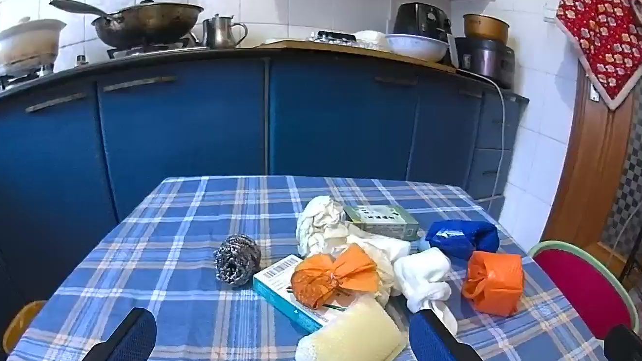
Q: To bring the yellow sponge located at (348,351) into the middle of the view after focusing on the wok located at (146,19), should I tell the operator to pan left or right?
A: left
B: right
A: B
Q: If a level laser beam moves upward across the image from its bottom, which of the steel scourer located at (237,259) or the yellow sponge located at (348,351) does it cross first?
A: the steel scourer
B: the yellow sponge
A: B
Q: Nudge the yellow sponge located at (348,351) a little rightward in the picture: are the wok located at (146,19) and the yellow sponge located at (348,351) then closer together or further apart?
A: closer together
B: further apart
A: B
Q: If the only one of the orange wrapper located at (334,275) and the wok located at (146,19) left unmoved is the one nearest the lens, is the wok located at (146,19) left unmoved?
A: yes
B: no
A: B
Q: A horizontal scan of the image sees the steel scourer located at (237,259) before the orange wrapper located at (334,275). At which edge, left or right, does the scan finish?
A: left
B: right
A: B
Q: Suppose the image is mirrored so that its top and bottom trade places. Is the blue bag located at (463,237) then on the right or left side?
A: right
B: left
A: A
